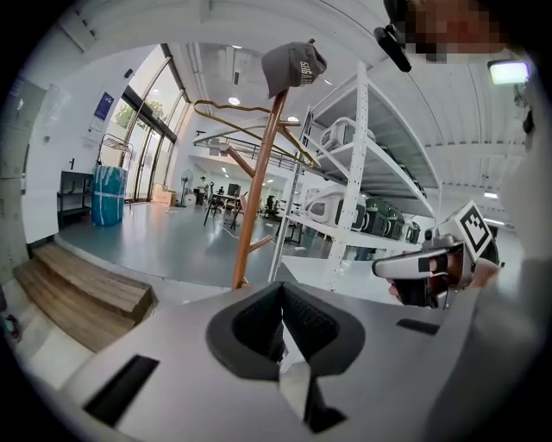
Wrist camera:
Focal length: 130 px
### Q: distance between point (319, 215) and point (234, 230)? Report lengths in millimeters.
approximately 2472 mm

### Q: distance between point (393, 233) and point (386, 218)? Report lengths in millimeters.
approximately 188 mm

### Q: distance between point (393, 243) and point (387, 164)? Report lengths in millimeters.
approximately 460 mm

### the depth at point (348, 276)? Report lengths in millimeters.
approximately 956 mm

### From this vantage point, how far off is point (234, 230)? Report lengths in millimeters.
approximately 2862 mm

### Is point (386, 218) in excess of 400 mm from the lens? (yes/no)
yes

### What's the camera's distance to point (319, 215)? Report lengths in millimeters.
approximately 732 mm

